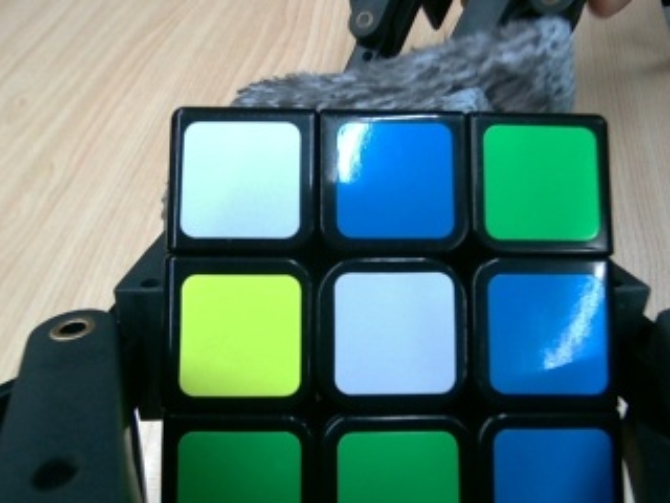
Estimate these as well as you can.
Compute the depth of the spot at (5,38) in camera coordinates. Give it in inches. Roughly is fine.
15 inches
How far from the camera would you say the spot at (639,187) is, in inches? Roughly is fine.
8 inches
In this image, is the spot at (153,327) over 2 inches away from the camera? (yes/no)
yes
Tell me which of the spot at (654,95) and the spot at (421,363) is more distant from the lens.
the spot at (654,95)
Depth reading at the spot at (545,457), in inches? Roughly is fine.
3 inches
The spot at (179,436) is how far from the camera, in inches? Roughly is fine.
3 inches
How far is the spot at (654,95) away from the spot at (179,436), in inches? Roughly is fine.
11 inches
